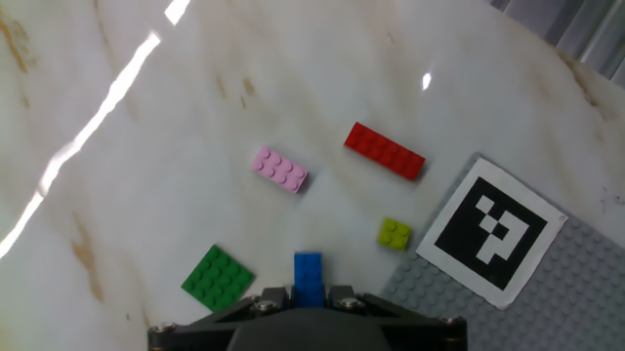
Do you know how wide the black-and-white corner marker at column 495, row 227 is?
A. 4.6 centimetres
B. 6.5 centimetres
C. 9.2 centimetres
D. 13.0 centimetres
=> B. 6.5 centimetres
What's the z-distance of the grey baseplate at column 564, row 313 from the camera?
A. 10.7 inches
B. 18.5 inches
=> A. 10.7 inches
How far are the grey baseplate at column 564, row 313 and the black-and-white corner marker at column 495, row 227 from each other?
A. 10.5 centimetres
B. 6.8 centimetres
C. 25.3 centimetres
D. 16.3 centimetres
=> B. 6.8 centimetres
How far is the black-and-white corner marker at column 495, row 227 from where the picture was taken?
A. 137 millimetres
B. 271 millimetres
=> B. 271 millimetres
